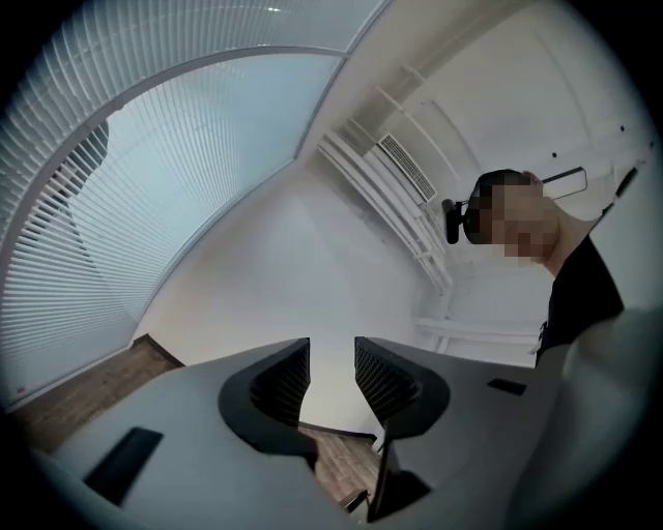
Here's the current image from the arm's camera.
From this vantage point, how far off is the point at (367, 232) in metres?
1.92

How much distance separates the camera from the point at (341, 369) in metres?
1.58

Is it more than 2.9m from the camera to the point at (351, 390)?
No

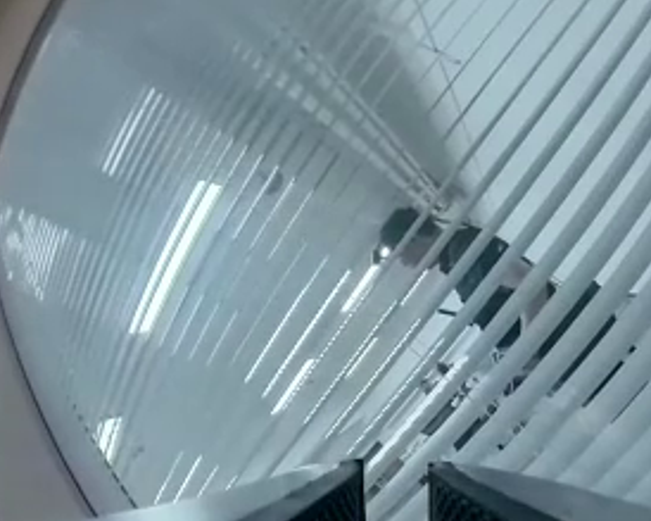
From this vantage point, how far off is the point at (188, 17) in metres?
0.39

How much distance separates the camera from the point at (623, 469) in metres?
0.15

Is it more than 0.08m from the camera to the point at (637, 469)?
Yes

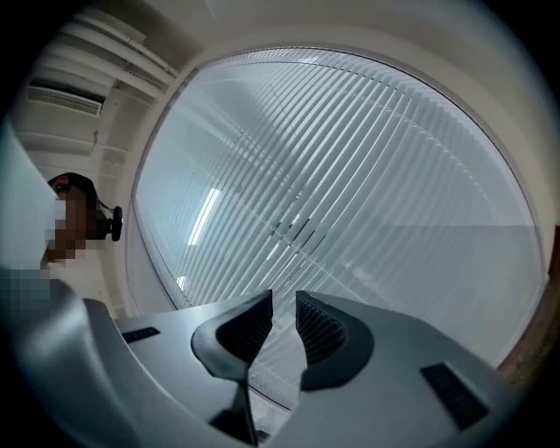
From this vantage point, how far off is the point at (346, 124) in metres?
0.21

How much distance separates the camera from the point at (284, 183) in metres?
0.26

Is it more than 0.38m from the camera to the point at (403, 219)?
No

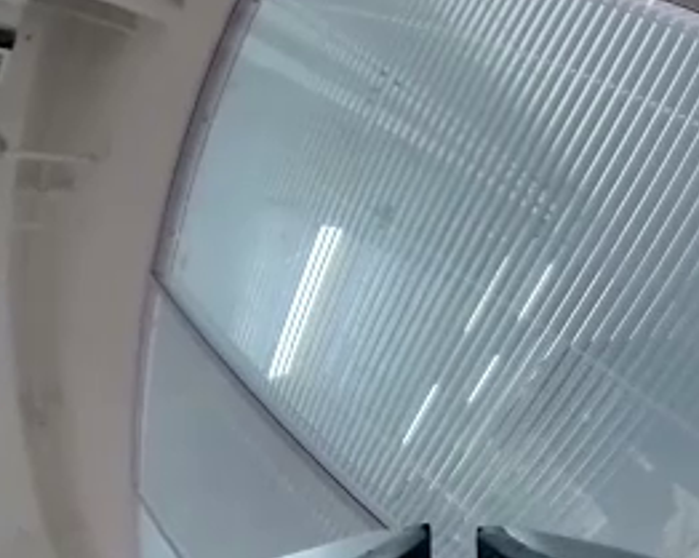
From this vantage point, how far off is the point at (302, 337) in metres?
0.85

How much distance separates the camera from the point at (641, 161) in metres?
0.44

Is it more than 1m from the camera to the point at (345, 148)?
No

